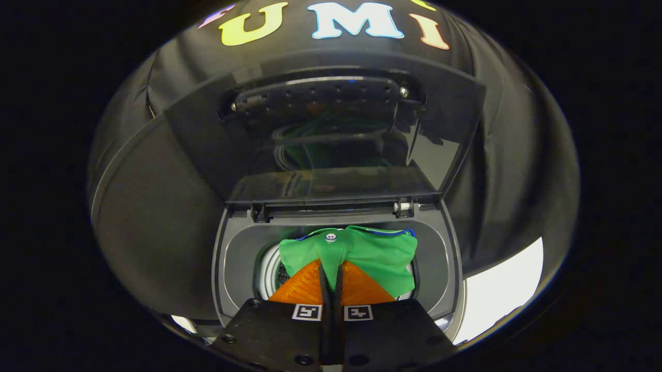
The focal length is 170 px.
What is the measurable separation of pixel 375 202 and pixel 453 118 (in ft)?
0.56

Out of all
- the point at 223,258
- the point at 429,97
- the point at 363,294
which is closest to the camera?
the point at 363,294

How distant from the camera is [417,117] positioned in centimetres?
14.2

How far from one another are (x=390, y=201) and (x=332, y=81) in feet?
0.65

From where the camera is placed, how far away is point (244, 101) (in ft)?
0.40

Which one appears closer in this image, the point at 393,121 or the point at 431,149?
the point at 393,121

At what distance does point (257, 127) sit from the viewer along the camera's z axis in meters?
0.15

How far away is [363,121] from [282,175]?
0.13 meters

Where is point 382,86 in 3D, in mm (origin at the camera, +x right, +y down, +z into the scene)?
(42, -106, 118)

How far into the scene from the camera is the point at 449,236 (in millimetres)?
197

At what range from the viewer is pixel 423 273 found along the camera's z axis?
0.22 m

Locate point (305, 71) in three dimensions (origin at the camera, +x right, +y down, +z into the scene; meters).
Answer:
(-0.026, -0.116, 0.106)

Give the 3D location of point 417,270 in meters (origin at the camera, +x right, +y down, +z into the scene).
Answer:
(0.146, 0.167, 0.235)

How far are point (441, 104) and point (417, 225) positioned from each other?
0.635 ft

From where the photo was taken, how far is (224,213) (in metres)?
0.24

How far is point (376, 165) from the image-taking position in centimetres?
19.8

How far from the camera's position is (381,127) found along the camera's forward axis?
0.513 ft

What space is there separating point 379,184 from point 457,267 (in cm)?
18.9

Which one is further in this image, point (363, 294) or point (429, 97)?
point (429, 97)

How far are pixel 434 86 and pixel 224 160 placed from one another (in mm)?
268

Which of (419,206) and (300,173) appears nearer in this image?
(300,173)

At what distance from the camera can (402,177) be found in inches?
8.40

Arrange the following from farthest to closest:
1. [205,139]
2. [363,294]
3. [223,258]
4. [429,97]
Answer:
[223,258] > [205,139] > [429,97] > [363,294]
